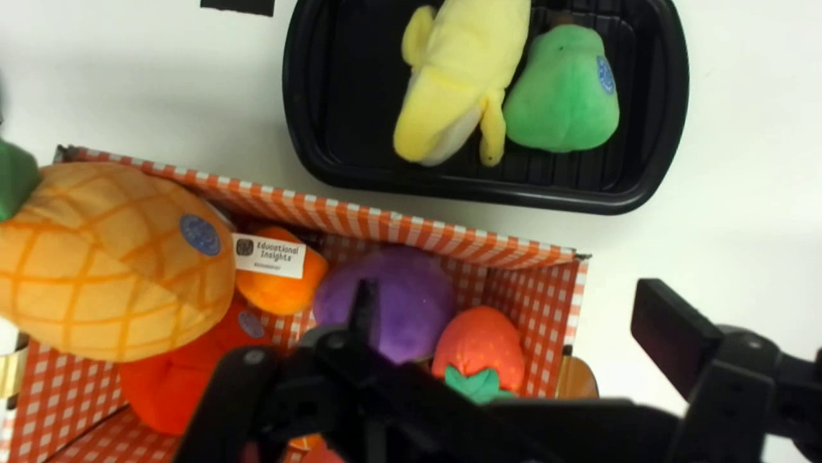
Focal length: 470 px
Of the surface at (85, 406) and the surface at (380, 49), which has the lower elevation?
The surface at (380, 49).
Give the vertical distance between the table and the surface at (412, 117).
6.6 cm.
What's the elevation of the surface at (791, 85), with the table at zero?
0.0 cm.
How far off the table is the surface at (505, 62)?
5.5 cm.
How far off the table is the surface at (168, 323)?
13.2 cm.
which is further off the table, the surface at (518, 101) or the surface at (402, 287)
The surface at (402, 287).
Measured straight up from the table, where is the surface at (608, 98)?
6.0 cm.
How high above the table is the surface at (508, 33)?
5.8 cm.
